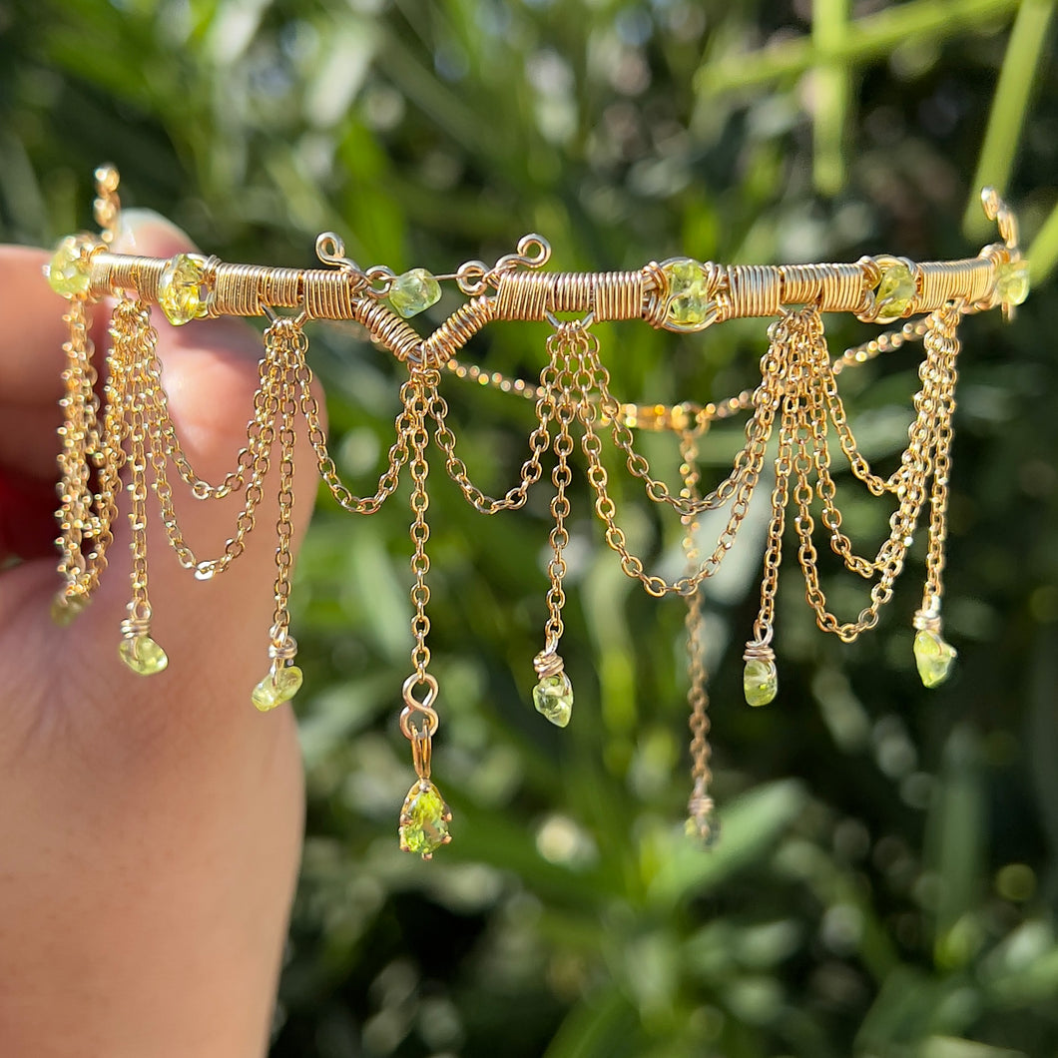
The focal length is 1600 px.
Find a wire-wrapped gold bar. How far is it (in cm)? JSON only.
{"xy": [579, 293], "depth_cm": 15.8}
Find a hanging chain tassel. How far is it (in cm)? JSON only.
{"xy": [423, 794], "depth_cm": 16.7}
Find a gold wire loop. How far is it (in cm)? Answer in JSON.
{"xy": [418, 705], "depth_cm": 16.7}
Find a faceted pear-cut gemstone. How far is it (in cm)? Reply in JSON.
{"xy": [424, 820], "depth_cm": 16.7}
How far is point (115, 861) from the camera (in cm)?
16.4
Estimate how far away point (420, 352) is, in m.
0.162
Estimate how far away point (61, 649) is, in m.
0.165
